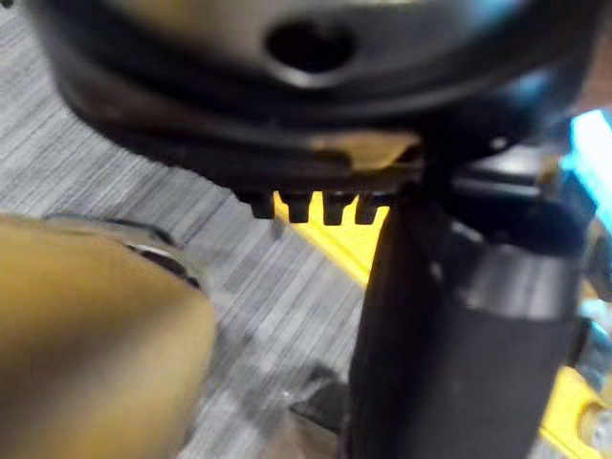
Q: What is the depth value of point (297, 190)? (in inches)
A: 2.7 inches
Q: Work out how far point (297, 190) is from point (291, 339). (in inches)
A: 23.9 inches
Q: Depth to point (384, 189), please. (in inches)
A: 2.6 inches
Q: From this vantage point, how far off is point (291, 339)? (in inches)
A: 24.9 inches
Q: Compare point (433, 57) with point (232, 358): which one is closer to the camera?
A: point (433, 57)
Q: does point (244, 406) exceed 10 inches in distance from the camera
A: yes
